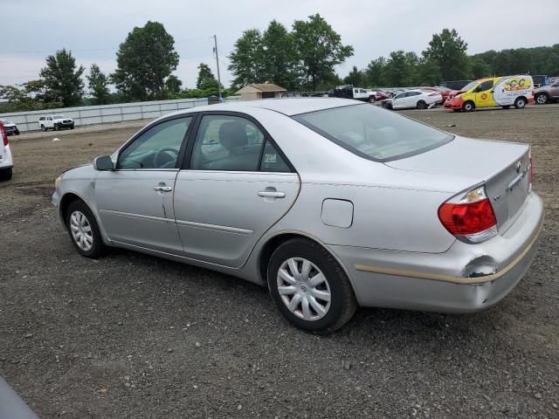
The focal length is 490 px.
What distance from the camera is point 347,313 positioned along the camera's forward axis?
3094 millimetres

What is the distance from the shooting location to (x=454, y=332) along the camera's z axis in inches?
126

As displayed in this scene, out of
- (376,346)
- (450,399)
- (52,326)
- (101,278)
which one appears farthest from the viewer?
(101,278)

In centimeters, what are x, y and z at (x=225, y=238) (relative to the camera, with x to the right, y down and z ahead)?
(-39, 21, 361)

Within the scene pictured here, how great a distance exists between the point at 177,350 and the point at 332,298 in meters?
1.09

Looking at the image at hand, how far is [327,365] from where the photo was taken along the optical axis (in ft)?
9.78

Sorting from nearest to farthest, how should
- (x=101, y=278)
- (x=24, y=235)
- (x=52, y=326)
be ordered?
(x=52, y=326)
(x=101, y=278)
(x=24, y=235)

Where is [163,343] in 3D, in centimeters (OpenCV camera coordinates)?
(-79, 92, 336)

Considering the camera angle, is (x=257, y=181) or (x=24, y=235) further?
(x=24, y=235)

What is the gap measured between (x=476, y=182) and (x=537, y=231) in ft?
2.77

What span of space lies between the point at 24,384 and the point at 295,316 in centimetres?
173

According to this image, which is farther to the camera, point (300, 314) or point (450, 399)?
point (300, 314)

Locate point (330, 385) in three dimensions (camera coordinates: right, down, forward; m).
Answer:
(0.29, 1.00, 2.79)

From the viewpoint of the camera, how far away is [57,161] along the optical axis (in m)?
14.7

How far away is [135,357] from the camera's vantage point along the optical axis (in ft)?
10.5

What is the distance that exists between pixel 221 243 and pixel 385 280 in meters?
1.34

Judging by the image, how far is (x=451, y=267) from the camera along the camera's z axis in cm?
260

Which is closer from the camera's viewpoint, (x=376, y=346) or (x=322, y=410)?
(x=322, y=410)

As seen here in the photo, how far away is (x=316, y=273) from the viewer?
3150 mm

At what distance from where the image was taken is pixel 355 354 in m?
3.07

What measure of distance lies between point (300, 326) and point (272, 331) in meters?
0.21

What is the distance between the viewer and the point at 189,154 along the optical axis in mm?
3926

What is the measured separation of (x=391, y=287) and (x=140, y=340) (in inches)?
70.0
